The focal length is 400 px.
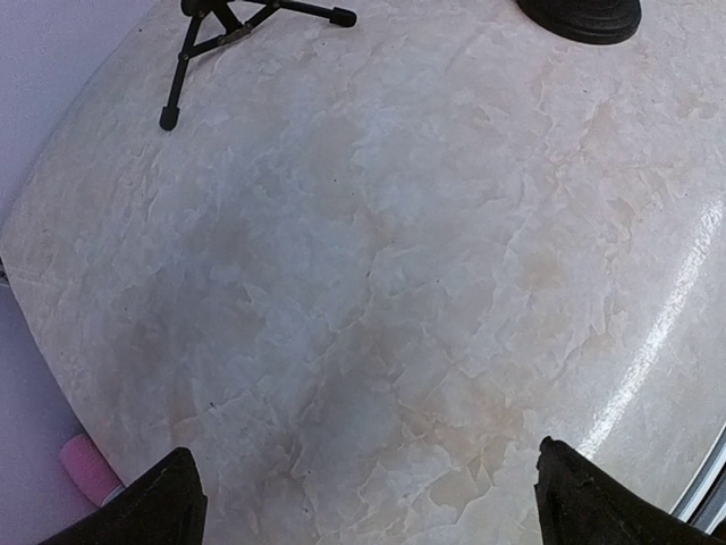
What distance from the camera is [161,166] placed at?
12.24 inches

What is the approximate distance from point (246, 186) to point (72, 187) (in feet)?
0.769

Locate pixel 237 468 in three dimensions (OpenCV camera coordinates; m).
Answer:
(-0.085, 0.131, 0.239)

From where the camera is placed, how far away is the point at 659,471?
6.97 inches

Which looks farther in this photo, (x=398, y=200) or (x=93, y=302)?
(x=93, y=302)

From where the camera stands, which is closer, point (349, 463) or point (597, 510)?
point (597, 510)

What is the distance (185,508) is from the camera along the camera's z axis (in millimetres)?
82

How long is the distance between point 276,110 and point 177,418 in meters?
0.244

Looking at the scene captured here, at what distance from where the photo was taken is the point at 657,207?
0.692 ft

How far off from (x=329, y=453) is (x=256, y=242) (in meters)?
0.148

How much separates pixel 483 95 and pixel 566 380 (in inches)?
7.69

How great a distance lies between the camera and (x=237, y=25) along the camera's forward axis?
301 mm

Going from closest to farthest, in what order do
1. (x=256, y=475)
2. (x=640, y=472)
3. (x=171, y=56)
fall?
(x=640, y=472), (x=256, y=475), (x=171, y=56)

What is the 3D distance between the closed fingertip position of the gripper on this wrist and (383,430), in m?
0.137

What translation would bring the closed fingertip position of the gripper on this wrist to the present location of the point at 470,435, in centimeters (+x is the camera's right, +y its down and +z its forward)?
(6.0, 4.2, 11.8)

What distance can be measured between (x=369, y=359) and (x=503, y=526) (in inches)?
5.22

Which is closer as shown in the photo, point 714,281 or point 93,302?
point 714,281

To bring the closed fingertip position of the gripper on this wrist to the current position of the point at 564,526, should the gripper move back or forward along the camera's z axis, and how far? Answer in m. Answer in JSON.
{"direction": "back", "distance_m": 0.018}

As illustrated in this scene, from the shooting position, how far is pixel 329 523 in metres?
0.218

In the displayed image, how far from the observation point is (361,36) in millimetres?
291

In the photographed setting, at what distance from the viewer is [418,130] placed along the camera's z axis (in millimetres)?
260

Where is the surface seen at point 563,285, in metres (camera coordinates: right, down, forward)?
(0.118, 0.007, 0.218)

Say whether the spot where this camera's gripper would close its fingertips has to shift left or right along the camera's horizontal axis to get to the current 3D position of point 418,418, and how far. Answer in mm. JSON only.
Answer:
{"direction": "right", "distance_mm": 30}

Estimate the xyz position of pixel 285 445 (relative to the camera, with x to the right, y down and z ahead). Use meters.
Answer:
(-0.050, 0.109, 0.236)

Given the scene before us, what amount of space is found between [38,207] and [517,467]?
0.529 metres

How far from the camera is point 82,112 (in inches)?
14.58

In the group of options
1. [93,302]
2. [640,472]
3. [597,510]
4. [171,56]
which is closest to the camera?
[597,510]
